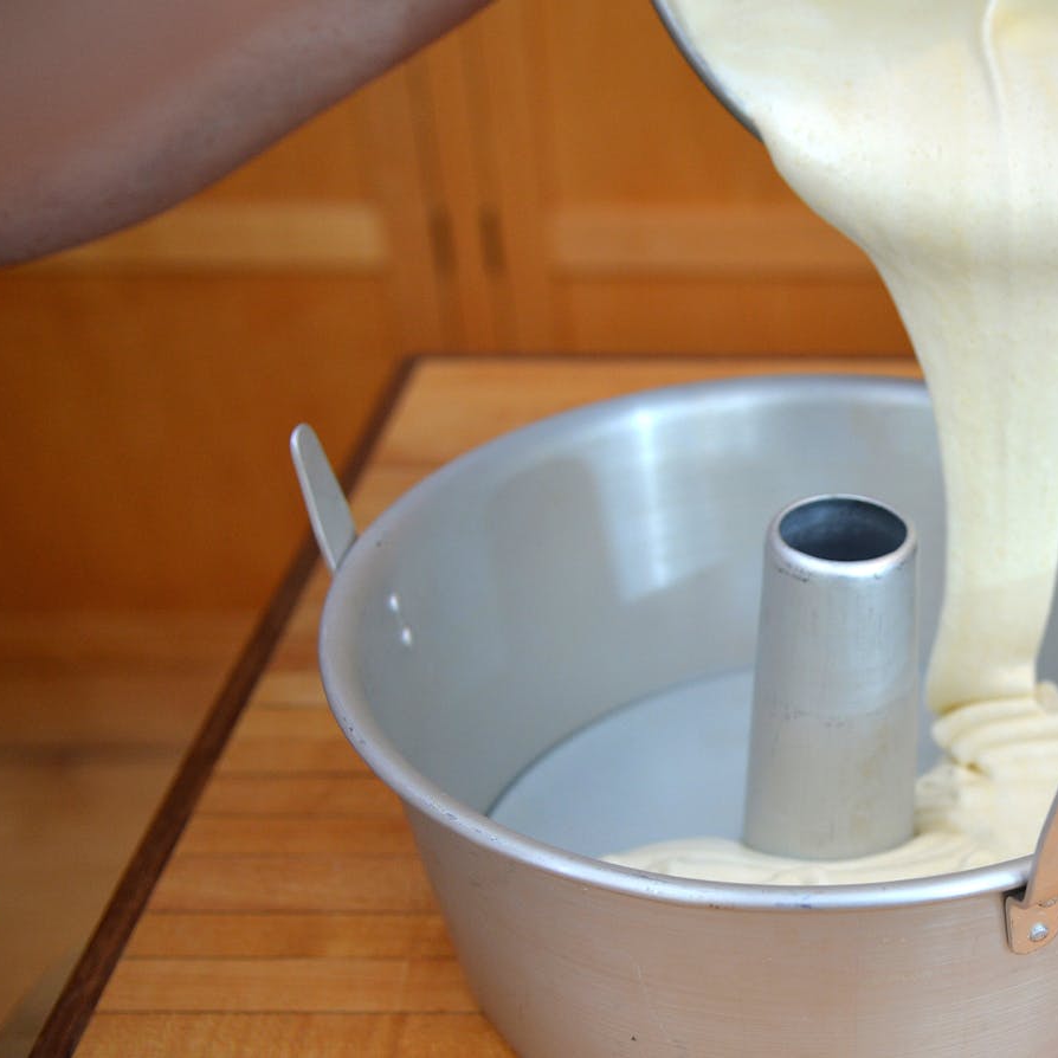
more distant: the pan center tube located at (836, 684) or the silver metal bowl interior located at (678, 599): The silver metal bowl interior
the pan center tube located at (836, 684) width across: 4.2 centimeters
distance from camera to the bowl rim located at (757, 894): 48.7 centimeters
